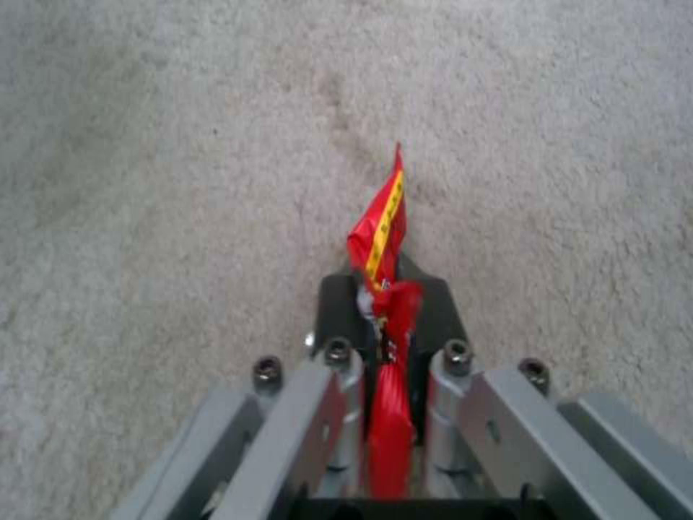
Query: Who is nearer to the camera, the surface at (593, 476) or the red wrapper @ (383, 239)?
Result: The surface at (593, 476)
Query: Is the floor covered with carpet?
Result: Yes, the floor is carpeted.
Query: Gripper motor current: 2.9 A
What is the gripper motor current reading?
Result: 2.9 A
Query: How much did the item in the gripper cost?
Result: I can't tell its price from the photo.
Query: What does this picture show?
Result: A grey and black gripper holds a crumpled red wrapper with a yellow stripe above a light-coloured carpet.
